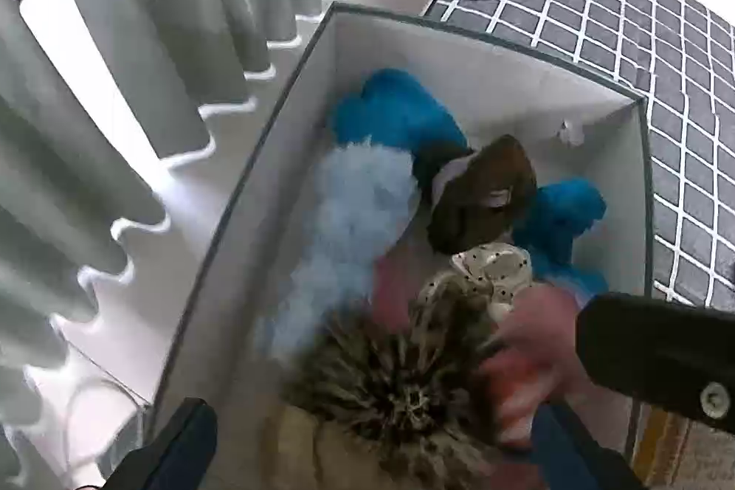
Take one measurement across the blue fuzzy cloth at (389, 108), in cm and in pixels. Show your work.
True size ≈ 7.3 cm
Opposite edges: (338, 102), (453, 117)
Size in the image = sqrt((453 - 338)^2 + (117 - 102)^2) = 116 px
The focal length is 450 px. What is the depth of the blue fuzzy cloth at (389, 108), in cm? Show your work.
Distance from the camera = focal length * true size / size in the image = 450 * 7.3 / 116 = 28.3 cm
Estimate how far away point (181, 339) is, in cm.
16.7
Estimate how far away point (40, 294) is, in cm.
63.5
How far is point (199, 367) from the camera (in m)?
0.190
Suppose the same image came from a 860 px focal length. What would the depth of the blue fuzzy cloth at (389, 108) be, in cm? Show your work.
Distance from the camera = focal length * true size / size in the image = 860 * 7.3 / 116 = 54.1 cm
